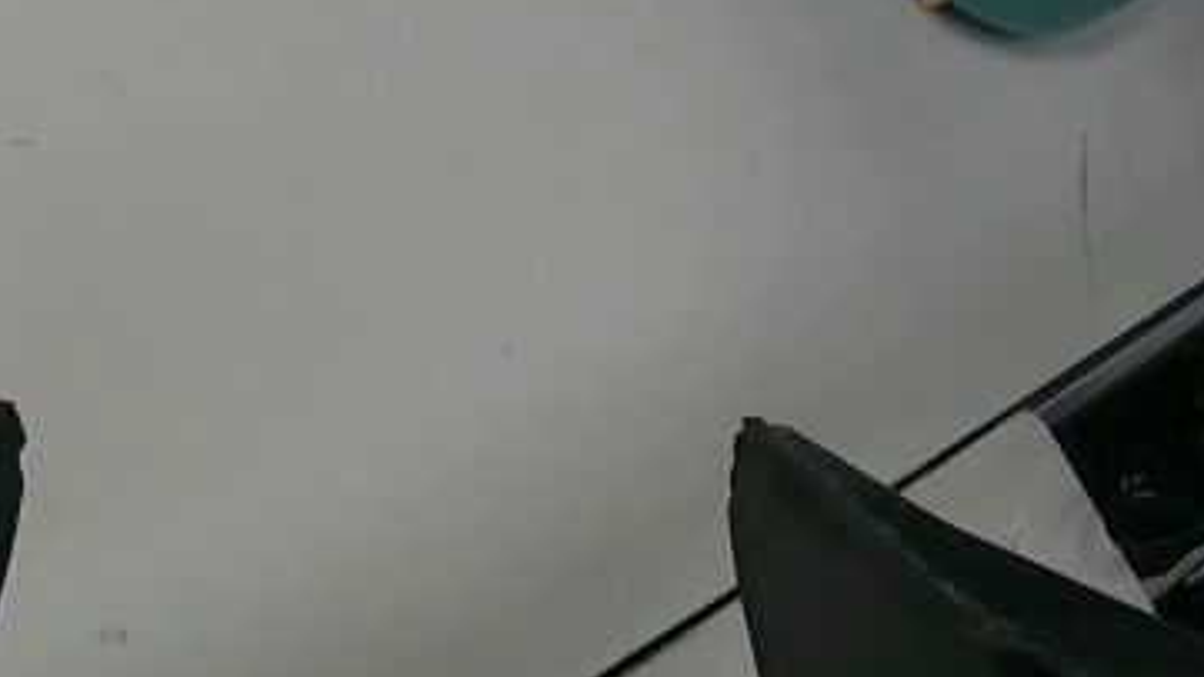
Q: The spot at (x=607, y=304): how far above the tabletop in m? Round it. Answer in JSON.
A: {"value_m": 0.00}
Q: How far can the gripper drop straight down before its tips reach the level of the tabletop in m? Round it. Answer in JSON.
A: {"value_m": 0.26}
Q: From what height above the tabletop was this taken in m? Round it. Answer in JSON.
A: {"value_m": 0.40}
